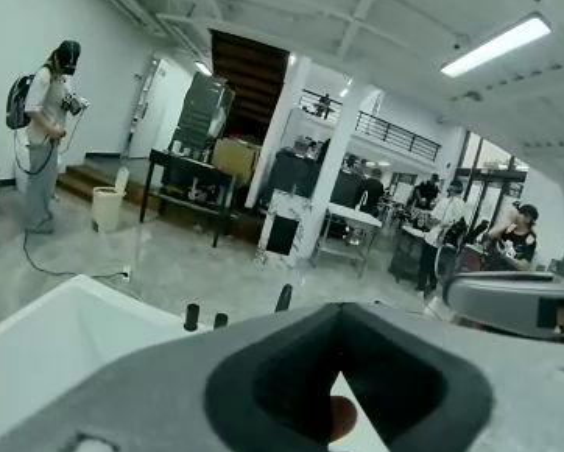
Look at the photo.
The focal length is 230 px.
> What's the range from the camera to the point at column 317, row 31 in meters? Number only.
2.38
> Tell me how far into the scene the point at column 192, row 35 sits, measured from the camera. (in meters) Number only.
3.24
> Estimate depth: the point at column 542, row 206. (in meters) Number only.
3.32
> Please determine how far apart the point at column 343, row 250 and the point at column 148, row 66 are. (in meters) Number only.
4.69
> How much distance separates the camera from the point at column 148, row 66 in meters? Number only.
3.69
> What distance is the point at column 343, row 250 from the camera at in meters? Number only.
3.15
